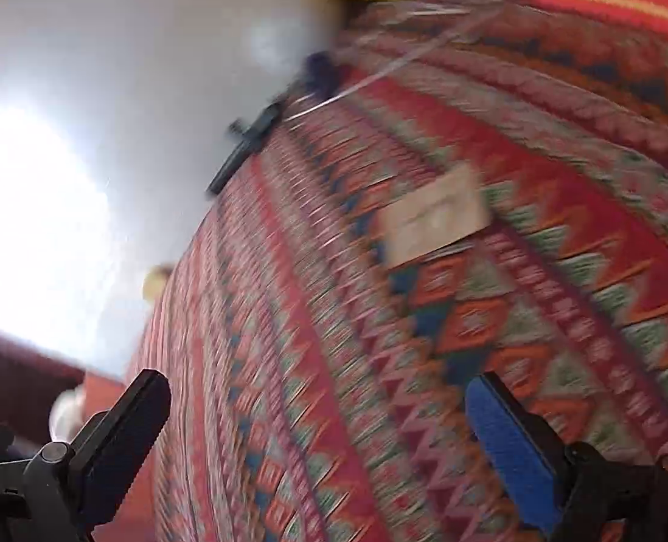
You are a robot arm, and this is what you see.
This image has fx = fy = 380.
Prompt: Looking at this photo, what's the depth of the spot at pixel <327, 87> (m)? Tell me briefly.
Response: Estimated at 0.496 meters.

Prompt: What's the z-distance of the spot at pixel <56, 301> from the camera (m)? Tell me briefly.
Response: 0.868 meters or so.

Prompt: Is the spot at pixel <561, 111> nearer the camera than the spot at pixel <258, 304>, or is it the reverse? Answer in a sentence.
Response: That's the spot at pixel <561, 111>.

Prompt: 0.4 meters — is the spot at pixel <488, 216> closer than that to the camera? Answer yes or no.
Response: Yes.

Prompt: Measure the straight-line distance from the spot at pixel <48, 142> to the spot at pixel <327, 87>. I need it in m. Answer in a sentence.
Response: I'd say 0.635 meters.

